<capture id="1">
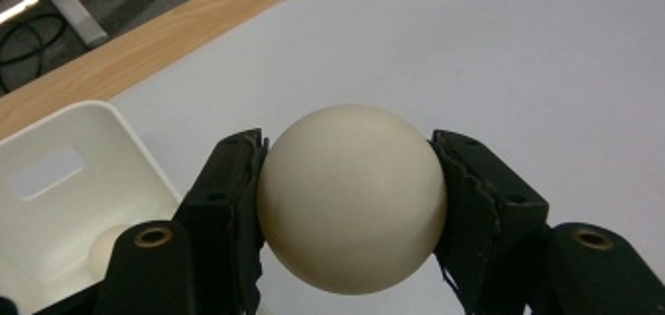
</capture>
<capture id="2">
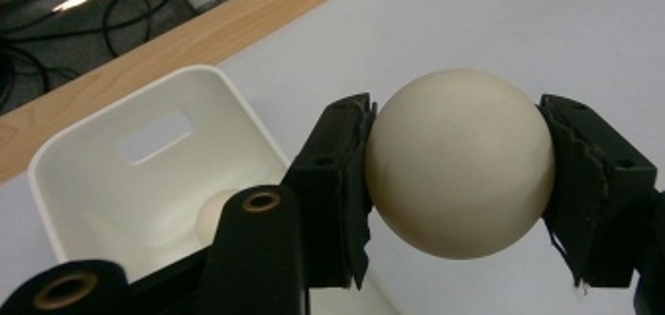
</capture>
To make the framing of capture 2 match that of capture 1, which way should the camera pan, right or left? right
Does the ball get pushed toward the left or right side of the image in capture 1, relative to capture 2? left
